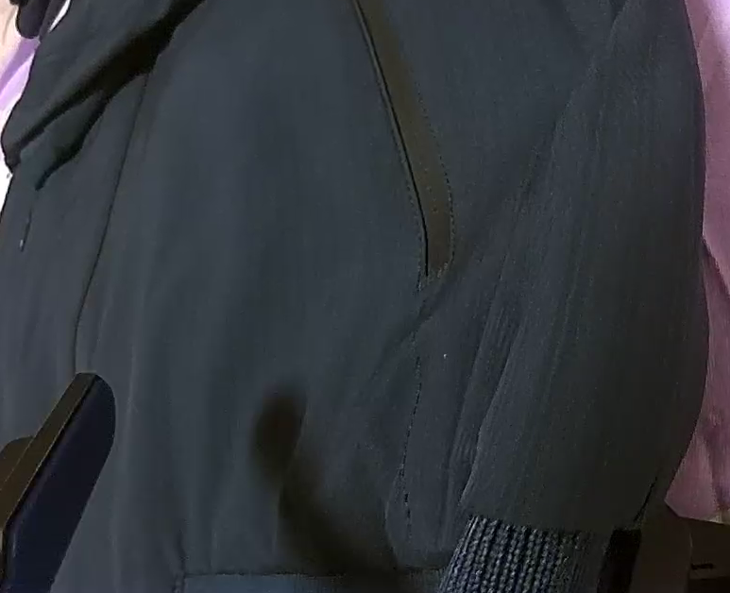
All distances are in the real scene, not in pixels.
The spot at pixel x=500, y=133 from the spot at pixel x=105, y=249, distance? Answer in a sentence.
They're about 19.6 cm apart.
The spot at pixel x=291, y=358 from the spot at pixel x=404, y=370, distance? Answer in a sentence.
They're about 3.5 cm apart.
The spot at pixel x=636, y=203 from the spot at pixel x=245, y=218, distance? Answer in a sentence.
They're about 11.8 cm apart.
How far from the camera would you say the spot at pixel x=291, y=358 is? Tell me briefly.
14.2 cm, roughly.
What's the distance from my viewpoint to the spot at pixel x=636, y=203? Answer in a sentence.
Its depth is about 8.4 cm.
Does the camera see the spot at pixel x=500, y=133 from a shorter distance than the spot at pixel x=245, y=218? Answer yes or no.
Yes.
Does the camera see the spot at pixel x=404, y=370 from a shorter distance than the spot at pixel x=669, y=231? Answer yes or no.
No.
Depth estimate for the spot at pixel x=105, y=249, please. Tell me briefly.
Depth: 24.7 cm.
